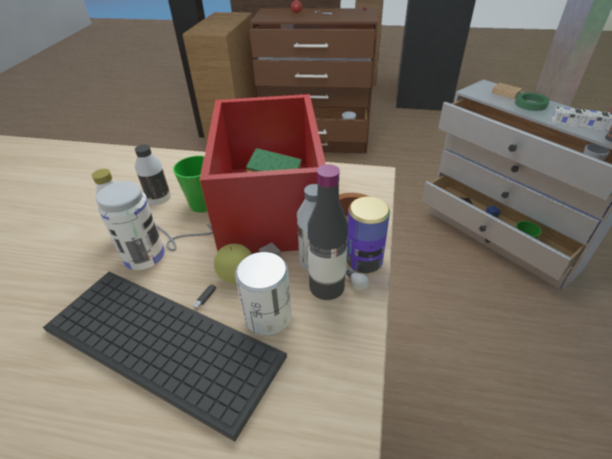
The depth at the jar at column 130, row 225 is 25.3 inches.
The segment joining the plug at column 204, row 296 and the jar at column 130, row 225 has a length of 6.5 inches.
Between the point at column 403, row 49 and the plug at column 204, row 296, the one that comes first in depth is the plug at column 204, row 296.
Measured point to point, the bottle at column 327, row 237 and the bulb at column 357, row 279 are 5.0 inches apart.
The distance of the point at column 308, row 202 from the point at column 95, row 272 is about 16.1 inches.
